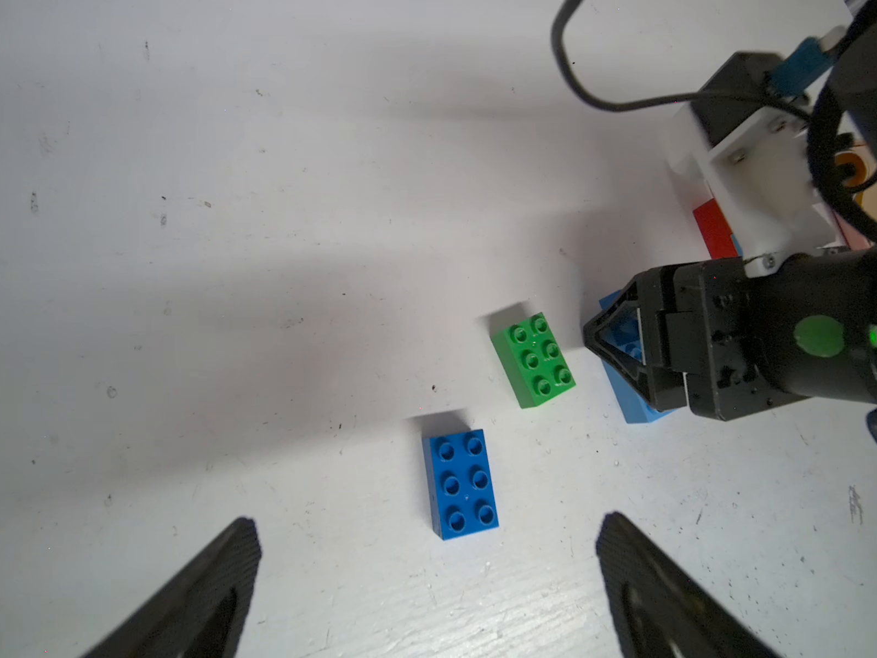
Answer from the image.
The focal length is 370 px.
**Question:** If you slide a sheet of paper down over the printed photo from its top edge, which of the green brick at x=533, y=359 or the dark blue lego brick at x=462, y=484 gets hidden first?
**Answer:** the green brick

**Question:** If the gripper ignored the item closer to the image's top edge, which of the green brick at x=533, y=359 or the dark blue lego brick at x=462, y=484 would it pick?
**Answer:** the dark blue lego brick

